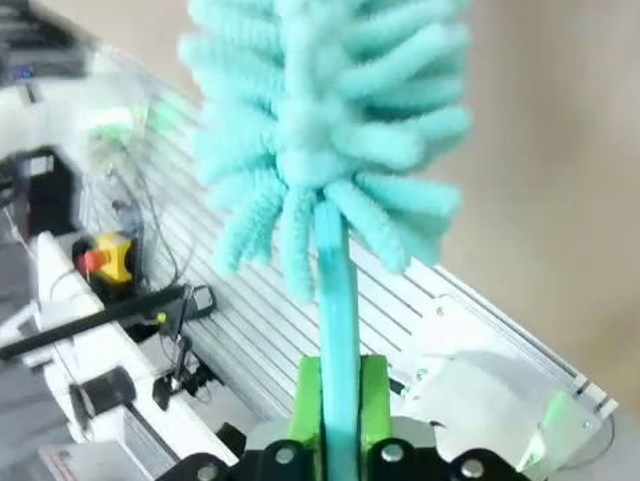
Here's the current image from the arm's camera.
If I drew a straight line from pixel (607, 381) to pixel (511, 266), how long would it be in cm? Just the number.
12
Is pixel (352, 193) out past 8.1 centimeters from the camera? Yes or no?
yes
What is the depth value of pixel (96, 464) in cm? Just the number.
87
How far away from the viewer does pixel (511, 266) sit in cm? Just the number.
34
How much distance separates the camera from pixel (607, 381) in cm? Just the number.
31
